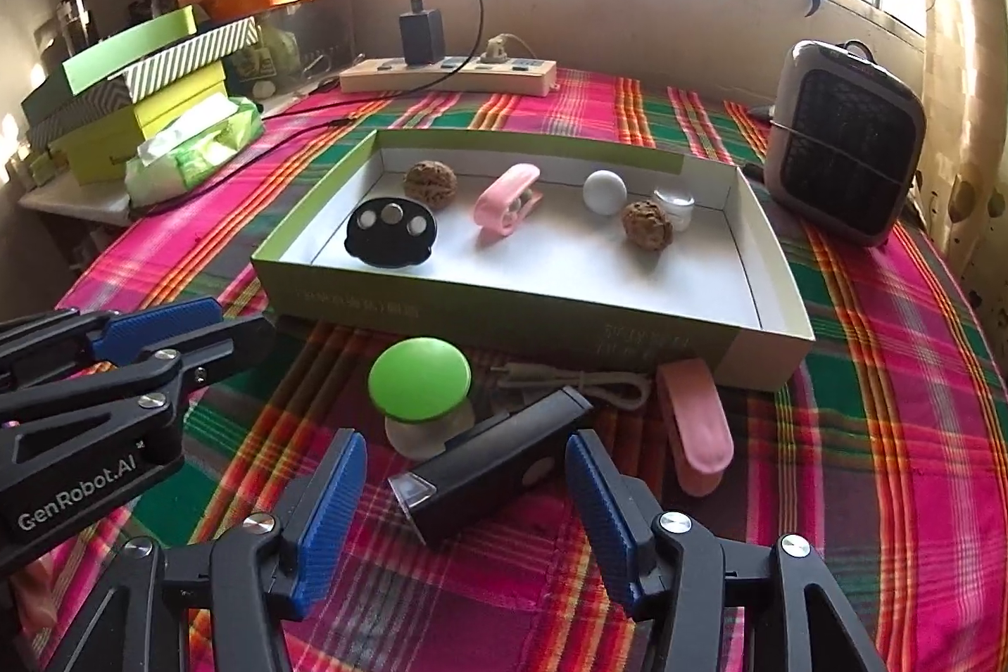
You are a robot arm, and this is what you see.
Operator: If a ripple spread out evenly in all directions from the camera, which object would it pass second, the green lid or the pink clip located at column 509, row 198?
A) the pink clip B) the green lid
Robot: A) the pink clip
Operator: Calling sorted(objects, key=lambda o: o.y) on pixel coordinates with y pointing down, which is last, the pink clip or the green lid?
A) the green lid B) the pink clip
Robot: A) the green lid
